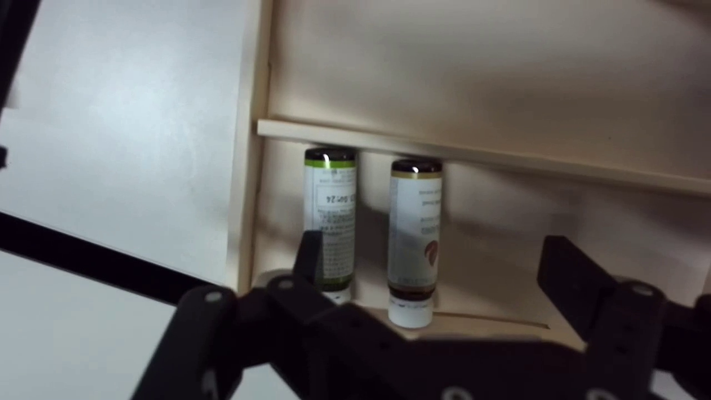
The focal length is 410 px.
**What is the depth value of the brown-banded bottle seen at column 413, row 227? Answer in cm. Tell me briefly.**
Somewhere near 18.5cm.

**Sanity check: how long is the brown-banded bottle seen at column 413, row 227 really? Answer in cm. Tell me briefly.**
8.1cm or so.

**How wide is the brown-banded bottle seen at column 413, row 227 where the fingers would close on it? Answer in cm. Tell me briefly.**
Something like 2.4cm.

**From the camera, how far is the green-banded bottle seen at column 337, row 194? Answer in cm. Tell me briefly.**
Close to 18.1cm.

